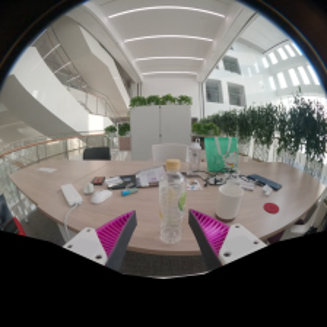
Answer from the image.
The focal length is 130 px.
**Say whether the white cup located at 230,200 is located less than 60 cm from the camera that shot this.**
yes

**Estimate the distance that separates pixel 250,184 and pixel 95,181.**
Looks like 90.9 cm.

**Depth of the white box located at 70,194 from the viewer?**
It's 47.4 cm away.

